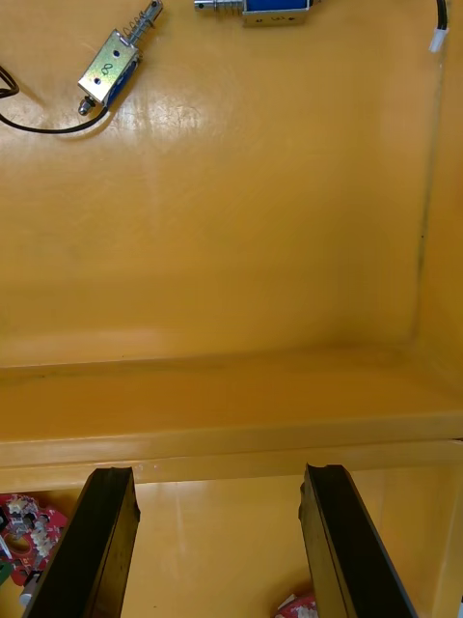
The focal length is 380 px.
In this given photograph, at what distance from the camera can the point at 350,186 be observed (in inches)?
8.12

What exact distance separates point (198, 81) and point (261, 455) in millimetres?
186

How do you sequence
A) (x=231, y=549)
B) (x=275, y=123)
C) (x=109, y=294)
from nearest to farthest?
(x=275, y=123), (x=109, y=294), (x=231, y=549)

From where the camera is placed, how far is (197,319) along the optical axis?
0.227 m

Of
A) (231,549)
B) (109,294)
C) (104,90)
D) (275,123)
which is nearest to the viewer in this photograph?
(104,90)

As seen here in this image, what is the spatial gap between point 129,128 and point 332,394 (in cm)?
17.2

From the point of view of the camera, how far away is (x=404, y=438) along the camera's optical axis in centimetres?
18.0

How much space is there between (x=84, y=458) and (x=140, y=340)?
74 millimetres

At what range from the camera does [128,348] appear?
232mm

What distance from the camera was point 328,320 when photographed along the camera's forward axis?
0.230 metres

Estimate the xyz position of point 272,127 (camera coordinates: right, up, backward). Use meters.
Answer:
(0.026, 0.089, -0.196)

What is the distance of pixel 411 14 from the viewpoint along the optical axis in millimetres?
182

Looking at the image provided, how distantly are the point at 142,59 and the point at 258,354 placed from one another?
0.172m

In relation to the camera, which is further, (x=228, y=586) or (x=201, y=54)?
(x=228, y=586)

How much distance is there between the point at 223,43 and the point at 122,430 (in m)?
0.192

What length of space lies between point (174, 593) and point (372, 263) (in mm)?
294

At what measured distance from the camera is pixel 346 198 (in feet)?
0.683

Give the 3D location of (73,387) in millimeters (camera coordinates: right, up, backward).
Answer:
(-83, -49, -212)

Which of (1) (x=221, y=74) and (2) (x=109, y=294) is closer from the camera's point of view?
(1) (x=221, y=74)

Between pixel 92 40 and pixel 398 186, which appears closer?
pixel 92 40

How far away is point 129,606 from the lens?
0.300m

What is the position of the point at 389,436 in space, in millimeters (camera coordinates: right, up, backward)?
(80, -65, -180)

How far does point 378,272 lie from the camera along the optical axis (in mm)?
222
